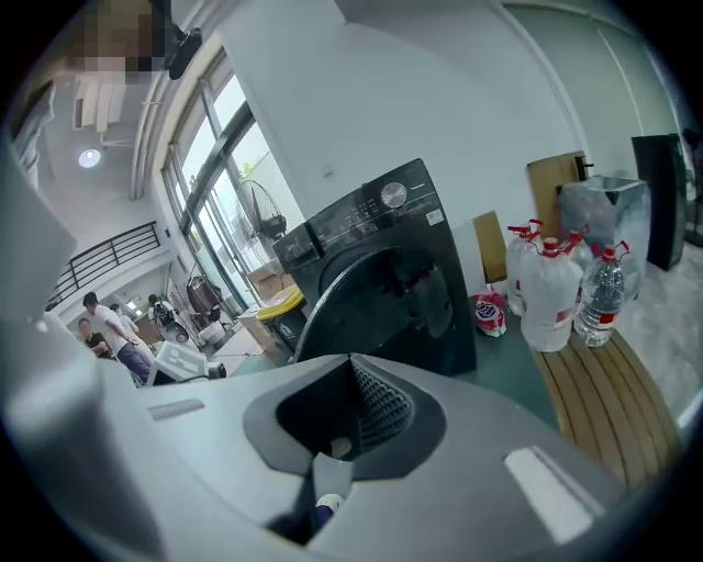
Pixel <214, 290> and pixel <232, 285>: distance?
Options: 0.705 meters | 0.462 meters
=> 0.705 meters
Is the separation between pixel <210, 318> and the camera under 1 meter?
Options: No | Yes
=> No
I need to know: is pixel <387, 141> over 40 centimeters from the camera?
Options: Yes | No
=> Yes
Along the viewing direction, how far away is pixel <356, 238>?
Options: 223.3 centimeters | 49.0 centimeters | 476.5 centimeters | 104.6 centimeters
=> 49.0 centimeters
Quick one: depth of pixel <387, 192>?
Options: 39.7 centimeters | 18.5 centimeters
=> 39.7 centimeters
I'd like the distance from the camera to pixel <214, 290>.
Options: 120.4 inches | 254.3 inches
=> 120.4 inches
